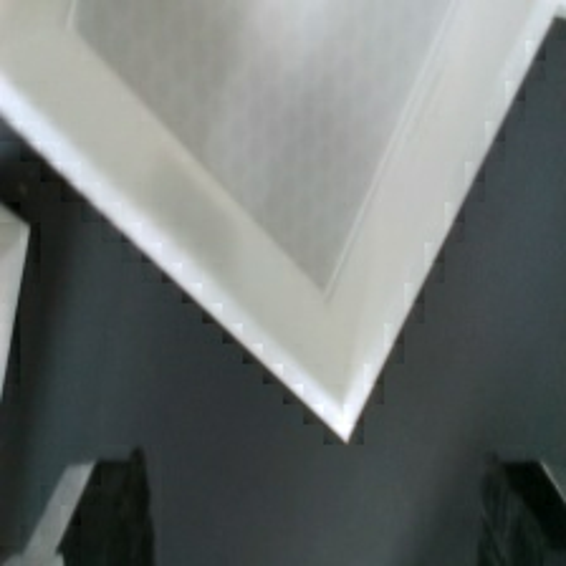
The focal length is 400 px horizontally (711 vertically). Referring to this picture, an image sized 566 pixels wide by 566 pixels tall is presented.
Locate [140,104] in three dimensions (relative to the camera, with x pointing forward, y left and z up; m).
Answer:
(0.130, 0.048, 0.032)

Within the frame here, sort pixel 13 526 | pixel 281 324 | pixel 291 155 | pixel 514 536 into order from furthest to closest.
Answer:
pixel 13 526 > pixel 291 155 > pixel 281 324 > pixel 514 536

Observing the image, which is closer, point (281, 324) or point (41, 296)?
point (281, 324)

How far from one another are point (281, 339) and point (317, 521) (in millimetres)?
85

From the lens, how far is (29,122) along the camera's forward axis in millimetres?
89

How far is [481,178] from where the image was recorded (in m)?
0.141

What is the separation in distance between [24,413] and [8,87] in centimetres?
9.9

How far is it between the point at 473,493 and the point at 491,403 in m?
0.026

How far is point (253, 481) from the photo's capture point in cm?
16.8

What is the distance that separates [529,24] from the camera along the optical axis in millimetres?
87

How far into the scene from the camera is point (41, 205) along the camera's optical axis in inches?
5.47

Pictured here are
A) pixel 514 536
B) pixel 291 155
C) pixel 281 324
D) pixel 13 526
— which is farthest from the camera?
pixel 13 526

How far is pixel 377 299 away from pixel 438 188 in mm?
23

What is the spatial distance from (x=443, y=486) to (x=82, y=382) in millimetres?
150

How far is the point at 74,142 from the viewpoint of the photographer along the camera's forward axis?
9.3cm

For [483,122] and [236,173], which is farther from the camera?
[236,173]

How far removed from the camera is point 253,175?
137 mm

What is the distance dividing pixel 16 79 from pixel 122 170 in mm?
25

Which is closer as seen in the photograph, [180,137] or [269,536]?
[180,137]

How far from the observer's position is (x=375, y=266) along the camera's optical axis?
12.1 centimetres

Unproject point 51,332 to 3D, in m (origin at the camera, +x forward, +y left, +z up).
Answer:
(0.150, 0.088, -0.011)

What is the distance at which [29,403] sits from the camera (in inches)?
6.16

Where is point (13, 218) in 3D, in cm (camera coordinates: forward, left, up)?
(13.9, 9.5, 1.2)
